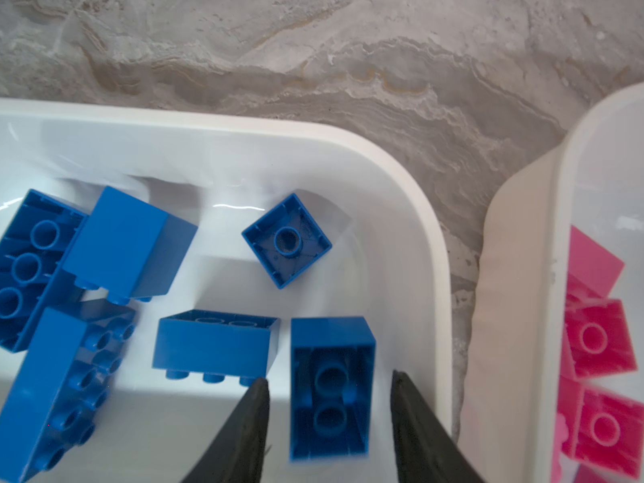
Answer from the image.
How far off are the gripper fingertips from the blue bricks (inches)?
roughly 4 inches
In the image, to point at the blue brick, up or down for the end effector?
That's a move down.
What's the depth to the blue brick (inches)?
Roughly 4 inches from the viewpoint.
